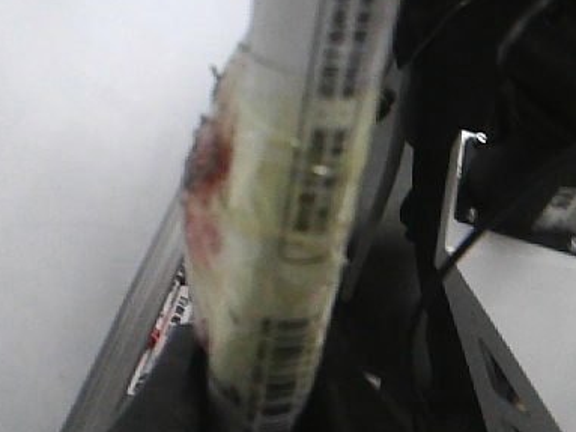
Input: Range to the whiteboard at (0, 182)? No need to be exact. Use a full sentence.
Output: The distance between the lens and the whiteboard at (0, 182) is 11 inches.
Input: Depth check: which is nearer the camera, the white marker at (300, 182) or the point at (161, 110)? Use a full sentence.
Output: The white marker at (300, 182) and the point at (161, 110) differ in depth, and the closer of them is the white marker at (300, 182).
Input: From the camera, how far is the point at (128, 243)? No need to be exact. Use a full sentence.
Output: The point at (128, 243) sits 13 inches from the camera.
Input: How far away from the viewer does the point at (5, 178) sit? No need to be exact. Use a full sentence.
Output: From where the picture was taken, the point at (5, 178) is about 11 inches away.
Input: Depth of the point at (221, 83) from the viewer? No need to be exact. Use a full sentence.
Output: From where the picture was taken, the point at (221, 83) is about 3 inches away.
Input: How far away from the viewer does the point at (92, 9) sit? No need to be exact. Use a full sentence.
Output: From the viewpoint of this photo, the point at (92, 9) is 13 inches away.
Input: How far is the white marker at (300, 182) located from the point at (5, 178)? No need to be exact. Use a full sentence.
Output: The actual distance between the white marker at (300, 182) and the point at (5, 178) is close to 10 inches.
